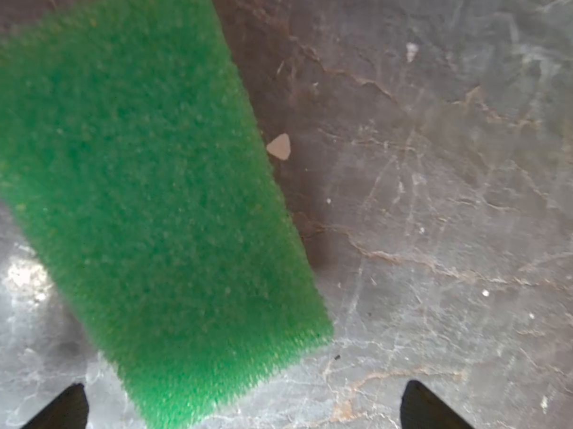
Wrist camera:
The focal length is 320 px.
Left or right of the gripper: the green sponge at (127,183)?

Left.

How much more forward travel do the fingers need to be level with the green sponge at (127,183)?

1.6 cm.

